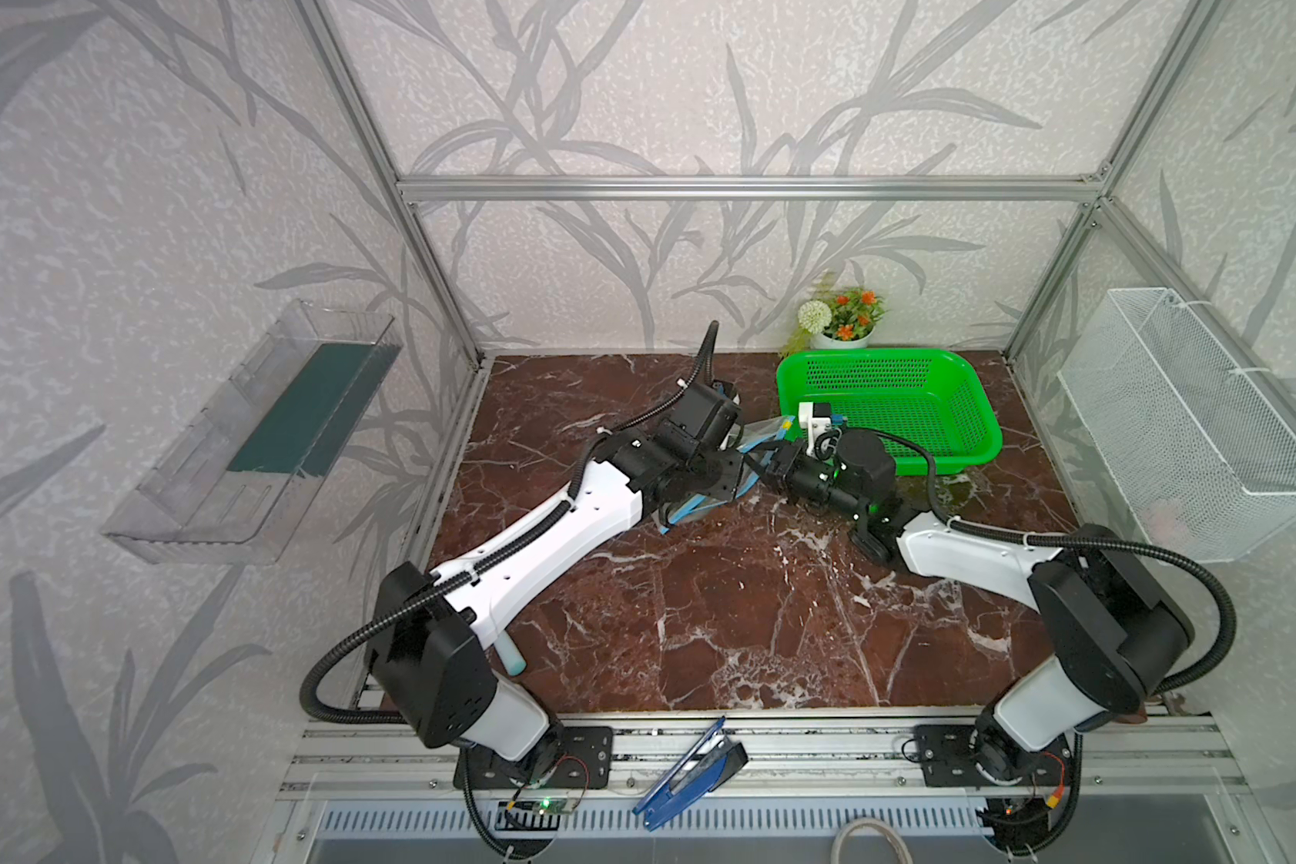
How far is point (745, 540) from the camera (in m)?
0.956
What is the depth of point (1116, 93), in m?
0.864
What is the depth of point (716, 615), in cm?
87.6
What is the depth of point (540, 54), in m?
0.824
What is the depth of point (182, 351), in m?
0.602
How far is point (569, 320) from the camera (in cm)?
121.1
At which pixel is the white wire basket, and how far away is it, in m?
(1189, 473), 0.796 m
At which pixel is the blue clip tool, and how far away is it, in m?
(706, 761), 0.724 m
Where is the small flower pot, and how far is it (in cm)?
(848, 319), 109.2 cm
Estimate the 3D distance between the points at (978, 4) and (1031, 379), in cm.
74.6
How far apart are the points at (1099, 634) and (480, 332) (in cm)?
117.1
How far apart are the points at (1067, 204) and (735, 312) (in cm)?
63.6
